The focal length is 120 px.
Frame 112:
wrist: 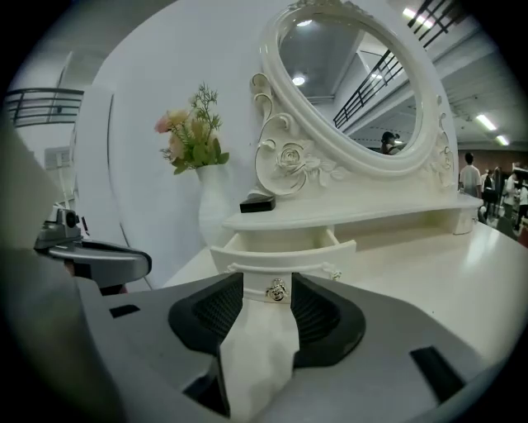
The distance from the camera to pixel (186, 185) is 37.9 centimetres.
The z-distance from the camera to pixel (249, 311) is 12.9 centimetres.
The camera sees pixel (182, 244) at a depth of 44.6 centimetres.
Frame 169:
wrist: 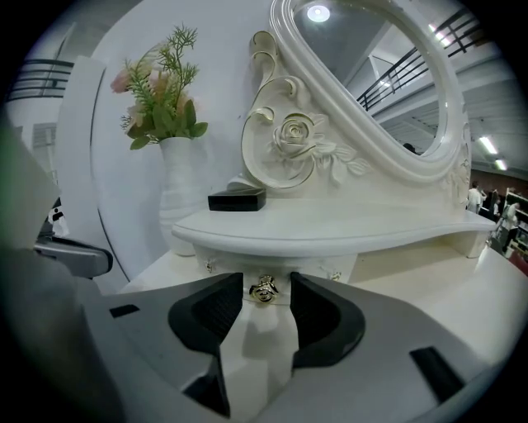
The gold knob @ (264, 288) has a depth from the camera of 11.2 centimetres.
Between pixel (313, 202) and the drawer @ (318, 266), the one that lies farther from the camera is pixel (313, 202).
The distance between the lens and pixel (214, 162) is 24.0 centimetres.
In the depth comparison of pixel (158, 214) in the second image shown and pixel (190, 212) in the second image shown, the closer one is pixel (190, 212) in the second image shown.
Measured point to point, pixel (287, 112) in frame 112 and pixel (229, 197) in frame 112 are 24.2 centimetres apart.
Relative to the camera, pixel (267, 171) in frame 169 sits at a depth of 19.1 centimetres.
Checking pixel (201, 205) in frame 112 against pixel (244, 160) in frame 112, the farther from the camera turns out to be pixel (244, 160) in frame 112.
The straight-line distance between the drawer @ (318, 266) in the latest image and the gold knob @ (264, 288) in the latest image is 5.6 centimetres.
